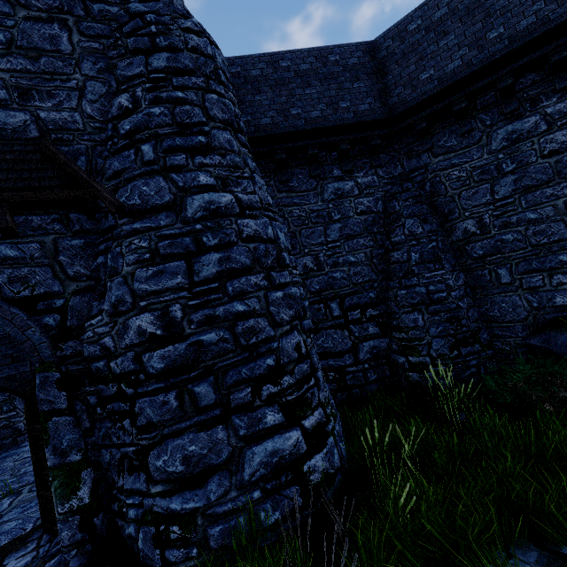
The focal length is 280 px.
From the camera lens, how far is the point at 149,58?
5344 millimetres

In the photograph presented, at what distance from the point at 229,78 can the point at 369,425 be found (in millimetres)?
8248

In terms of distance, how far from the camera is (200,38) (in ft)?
19.3

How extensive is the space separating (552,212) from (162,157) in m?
9.04

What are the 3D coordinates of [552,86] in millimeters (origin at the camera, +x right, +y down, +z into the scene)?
(6498, -4764, 6852)

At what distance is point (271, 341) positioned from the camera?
480 centimetres

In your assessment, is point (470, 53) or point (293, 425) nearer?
point (293, 425)

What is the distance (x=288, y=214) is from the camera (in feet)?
28.3

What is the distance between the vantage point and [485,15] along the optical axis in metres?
7.12

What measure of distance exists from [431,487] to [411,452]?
1.23 meters

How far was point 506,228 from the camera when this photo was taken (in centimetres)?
761

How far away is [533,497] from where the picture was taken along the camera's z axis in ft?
11.6

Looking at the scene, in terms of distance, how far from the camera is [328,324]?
852cm

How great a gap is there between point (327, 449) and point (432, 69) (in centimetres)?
992

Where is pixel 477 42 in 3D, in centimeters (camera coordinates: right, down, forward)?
(496, -618, 726)

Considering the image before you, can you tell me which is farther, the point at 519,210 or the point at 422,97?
the point at 422,97

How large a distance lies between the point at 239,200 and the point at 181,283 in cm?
188

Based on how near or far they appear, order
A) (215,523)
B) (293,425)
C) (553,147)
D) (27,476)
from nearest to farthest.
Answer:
1. (215,523)
2. (293,425)
3. (553,147)
4. (27,476)

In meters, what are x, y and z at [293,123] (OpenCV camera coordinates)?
(0.30, -4.72, 8.36)

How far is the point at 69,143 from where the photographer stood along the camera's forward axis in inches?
197

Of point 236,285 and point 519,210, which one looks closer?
point 236,285

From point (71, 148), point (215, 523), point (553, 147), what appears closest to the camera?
point (215, 523)

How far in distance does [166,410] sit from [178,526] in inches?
59.1
